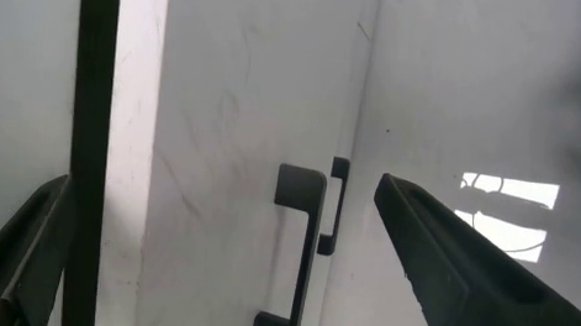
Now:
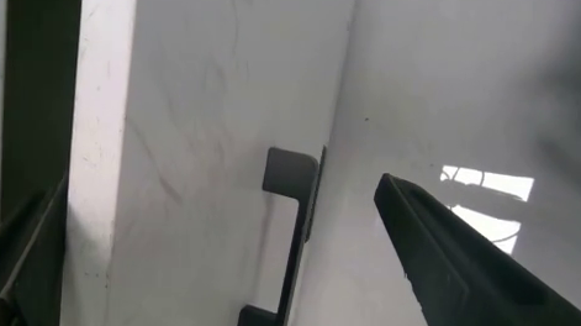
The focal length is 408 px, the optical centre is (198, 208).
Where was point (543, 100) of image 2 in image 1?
[566, 108]
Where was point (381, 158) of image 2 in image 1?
[402, 168]
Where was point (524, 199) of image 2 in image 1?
[550, 207]
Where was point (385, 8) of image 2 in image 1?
[403, 20]
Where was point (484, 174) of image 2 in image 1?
[503, 181]
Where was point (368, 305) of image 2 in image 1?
[391, 315]
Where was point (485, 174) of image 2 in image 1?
[504, 181]
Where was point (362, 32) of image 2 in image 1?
[380, 44]
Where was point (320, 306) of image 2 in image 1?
[342, 316]
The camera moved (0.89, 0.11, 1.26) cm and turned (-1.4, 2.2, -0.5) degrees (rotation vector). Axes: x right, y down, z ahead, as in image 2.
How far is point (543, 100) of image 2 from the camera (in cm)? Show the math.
In image 1: (566, 108)
Lens distortion: too large to triangulate
Depth ≈ 47.6 cm
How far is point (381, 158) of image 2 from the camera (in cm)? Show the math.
In image 1: (402, 168)
Lens distortion: small
Without the rotation = (402, 168) rotated by (1.4, -2.2, 0.5) degrees = (384, 160)
Disparity in x = 384 − 381 = 3 px, too small to triangulate
Depth ≈ 56.9 cm
